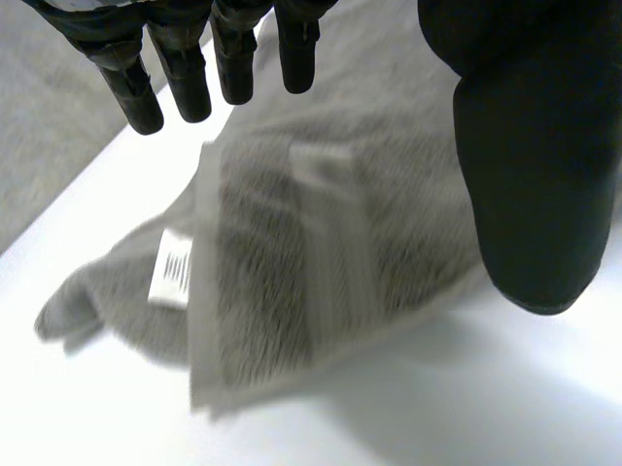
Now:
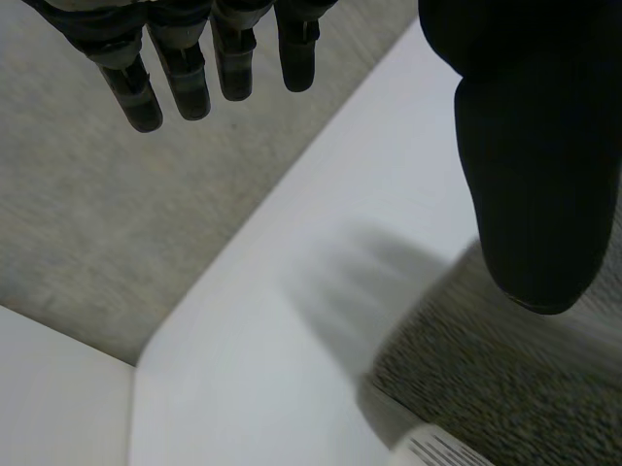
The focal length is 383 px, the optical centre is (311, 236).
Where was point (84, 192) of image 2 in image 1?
out of view
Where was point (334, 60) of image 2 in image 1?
[59, 141]
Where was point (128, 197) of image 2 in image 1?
out of view
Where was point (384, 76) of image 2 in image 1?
[105, 159]
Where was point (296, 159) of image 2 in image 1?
[23, 230]
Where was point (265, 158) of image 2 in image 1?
out of view
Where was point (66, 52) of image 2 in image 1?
out of view
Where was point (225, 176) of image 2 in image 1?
out of view
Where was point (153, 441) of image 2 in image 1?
out of view
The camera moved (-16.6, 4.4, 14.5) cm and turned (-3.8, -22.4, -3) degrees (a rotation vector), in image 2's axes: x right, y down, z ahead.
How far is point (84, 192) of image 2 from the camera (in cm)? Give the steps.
Same point in image 1: out of view, so can't triangulate
Depth ~ 47.6 cm
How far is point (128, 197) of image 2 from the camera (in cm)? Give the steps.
Same point in image 1: out of view, so can't triangulate
Depth ~ 49.6 cm
